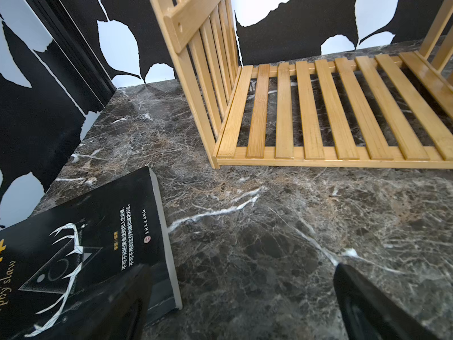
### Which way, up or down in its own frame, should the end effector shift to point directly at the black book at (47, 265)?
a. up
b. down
b

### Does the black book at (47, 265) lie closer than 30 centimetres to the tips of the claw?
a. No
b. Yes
b

